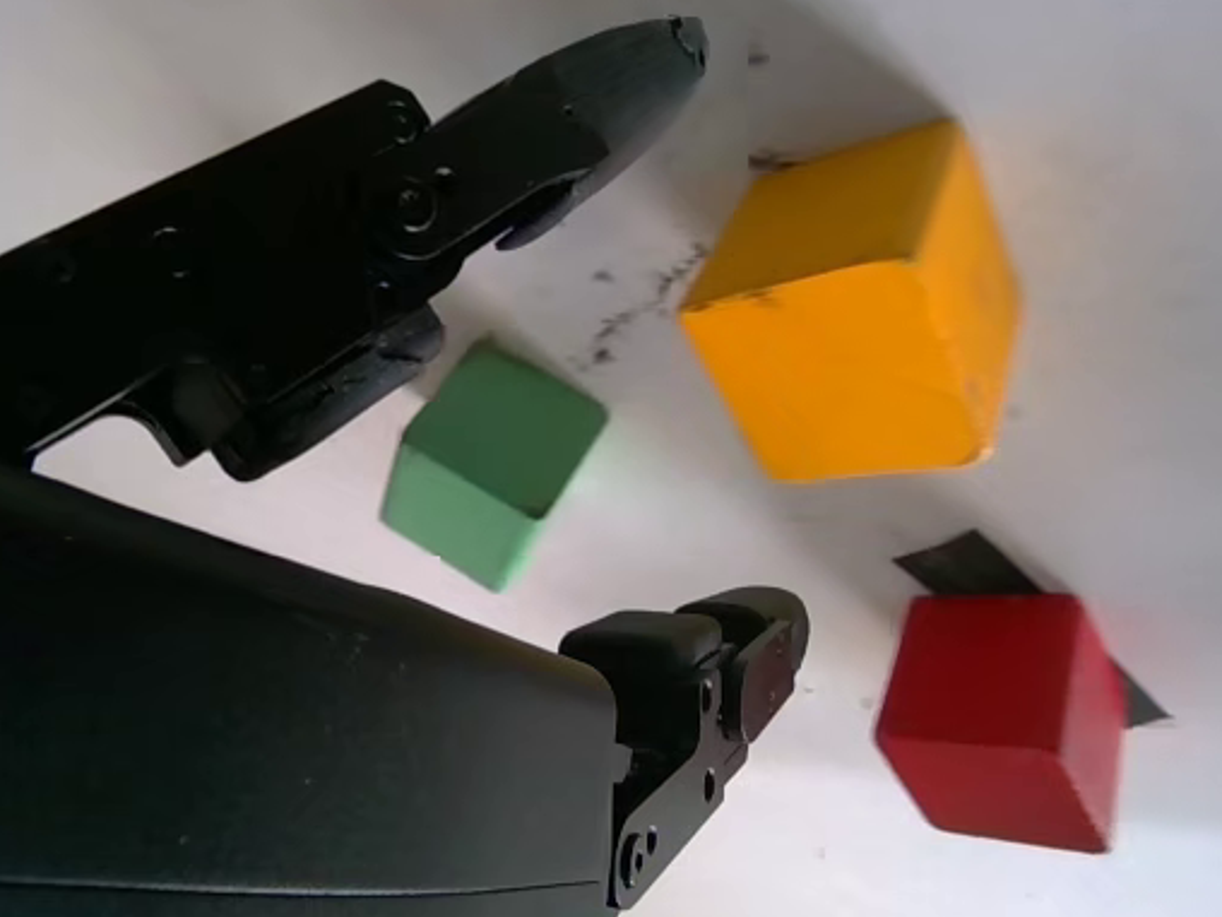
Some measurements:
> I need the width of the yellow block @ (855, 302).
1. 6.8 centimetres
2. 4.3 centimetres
1
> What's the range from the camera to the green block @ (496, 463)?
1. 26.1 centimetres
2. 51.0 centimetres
1
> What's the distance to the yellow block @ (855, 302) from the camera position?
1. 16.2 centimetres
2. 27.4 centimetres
1
